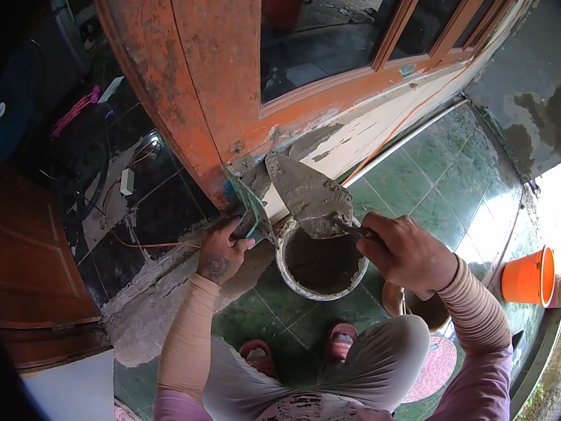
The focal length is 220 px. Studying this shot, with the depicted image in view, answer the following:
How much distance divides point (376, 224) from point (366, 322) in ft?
2.044

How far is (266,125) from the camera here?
0.856ft

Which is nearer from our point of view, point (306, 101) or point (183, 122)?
point (183, 122)

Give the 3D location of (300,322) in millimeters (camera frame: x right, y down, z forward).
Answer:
(60, 388, 675)

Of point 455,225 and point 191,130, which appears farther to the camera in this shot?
point 455,225

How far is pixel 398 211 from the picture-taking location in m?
0.801

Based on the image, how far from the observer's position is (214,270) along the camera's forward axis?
12.75 inches

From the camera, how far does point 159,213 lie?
0.765 meters

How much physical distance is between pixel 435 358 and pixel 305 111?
106.8 centimetres

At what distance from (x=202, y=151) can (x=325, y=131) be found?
22.7 cm

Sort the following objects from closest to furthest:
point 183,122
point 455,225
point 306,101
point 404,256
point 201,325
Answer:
point 183,122, point 404,256, point 306,101, point 201,325, point 455,225

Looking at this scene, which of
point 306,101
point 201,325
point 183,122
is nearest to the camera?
point 183,122

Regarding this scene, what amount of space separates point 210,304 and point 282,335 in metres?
0.450

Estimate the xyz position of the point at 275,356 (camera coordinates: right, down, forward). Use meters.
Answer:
(-0.032, 0.507, 0.626)

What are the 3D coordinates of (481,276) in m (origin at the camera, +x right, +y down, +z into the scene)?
(1.021, 0.354, 0.703)

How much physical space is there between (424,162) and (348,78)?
872mm

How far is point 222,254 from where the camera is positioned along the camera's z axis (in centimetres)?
33.1

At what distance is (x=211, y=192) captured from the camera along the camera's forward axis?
317mm

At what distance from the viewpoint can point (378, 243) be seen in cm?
22.9

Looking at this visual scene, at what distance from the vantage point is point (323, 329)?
66.4cm

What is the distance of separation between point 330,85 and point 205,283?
35.4cm

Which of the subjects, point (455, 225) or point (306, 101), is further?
point (455, 225)

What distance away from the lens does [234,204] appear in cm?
42.9
